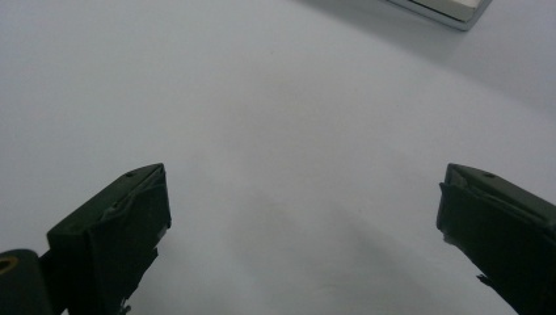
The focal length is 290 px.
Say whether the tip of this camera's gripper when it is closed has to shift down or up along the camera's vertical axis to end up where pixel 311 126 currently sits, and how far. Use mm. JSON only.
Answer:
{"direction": "up", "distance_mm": 25}

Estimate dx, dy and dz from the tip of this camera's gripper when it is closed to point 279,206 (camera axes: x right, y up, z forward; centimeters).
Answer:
(-0.8, -1.4, 2.1)

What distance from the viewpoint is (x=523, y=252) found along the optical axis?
63 mm

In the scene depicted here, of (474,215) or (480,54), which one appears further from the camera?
(480,54)

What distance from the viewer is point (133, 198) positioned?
0.232ft

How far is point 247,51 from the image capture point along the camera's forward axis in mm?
178

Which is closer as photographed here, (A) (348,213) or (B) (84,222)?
(B) (84,222)

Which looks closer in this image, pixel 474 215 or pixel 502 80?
pixel 474 215

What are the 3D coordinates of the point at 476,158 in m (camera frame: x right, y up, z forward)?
(0.103, 0.000, 0.145)

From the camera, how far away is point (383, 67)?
0.565ft

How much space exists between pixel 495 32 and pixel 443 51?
44mm

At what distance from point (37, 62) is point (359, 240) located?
0.695ft

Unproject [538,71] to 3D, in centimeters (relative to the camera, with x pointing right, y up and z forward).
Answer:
(16.0, 5.3, 17.3)

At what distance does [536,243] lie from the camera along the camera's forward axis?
6.0cm

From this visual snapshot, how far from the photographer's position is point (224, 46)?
0.590 ft

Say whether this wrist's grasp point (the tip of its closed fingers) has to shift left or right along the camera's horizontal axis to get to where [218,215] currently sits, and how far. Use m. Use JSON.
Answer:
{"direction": "left", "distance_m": 0.036}

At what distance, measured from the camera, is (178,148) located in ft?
0.48

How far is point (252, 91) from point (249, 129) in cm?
2.6

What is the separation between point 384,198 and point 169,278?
10.3 cm

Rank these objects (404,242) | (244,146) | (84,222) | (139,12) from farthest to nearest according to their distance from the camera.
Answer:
(139,12), (244,146), (404,242), (84,222)

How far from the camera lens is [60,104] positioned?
15.9cm

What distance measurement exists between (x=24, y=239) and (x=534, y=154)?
0.25m

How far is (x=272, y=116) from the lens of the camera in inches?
6.12

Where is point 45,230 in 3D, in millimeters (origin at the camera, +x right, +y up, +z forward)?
(-105, -33, 128)

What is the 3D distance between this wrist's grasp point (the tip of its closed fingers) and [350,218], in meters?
0.04

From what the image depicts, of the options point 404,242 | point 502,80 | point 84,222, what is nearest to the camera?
point 84,222

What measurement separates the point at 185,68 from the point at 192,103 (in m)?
0.03
